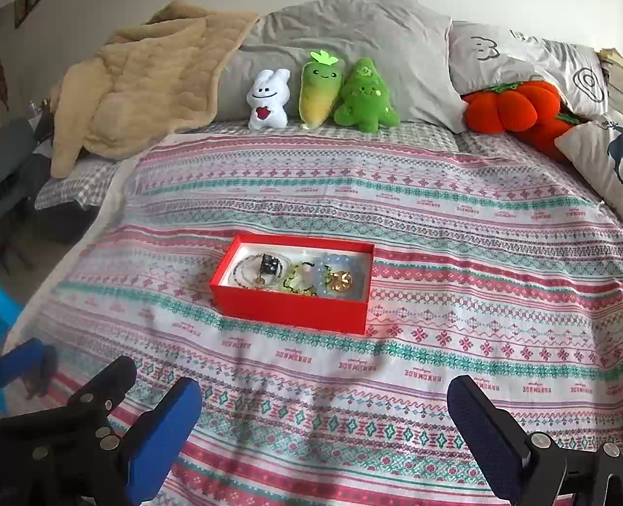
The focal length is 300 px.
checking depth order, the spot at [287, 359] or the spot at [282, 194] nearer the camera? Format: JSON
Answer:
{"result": "spot at [287, 359]"}
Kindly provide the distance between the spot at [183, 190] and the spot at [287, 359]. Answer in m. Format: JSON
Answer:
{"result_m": 0.445}
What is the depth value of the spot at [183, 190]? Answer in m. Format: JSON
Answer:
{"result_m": 0.576}
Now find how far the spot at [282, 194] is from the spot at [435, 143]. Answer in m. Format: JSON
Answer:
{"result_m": 0.411}
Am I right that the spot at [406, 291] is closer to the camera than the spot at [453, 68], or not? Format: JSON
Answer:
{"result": true}
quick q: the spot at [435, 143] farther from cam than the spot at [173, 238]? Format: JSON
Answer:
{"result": true}
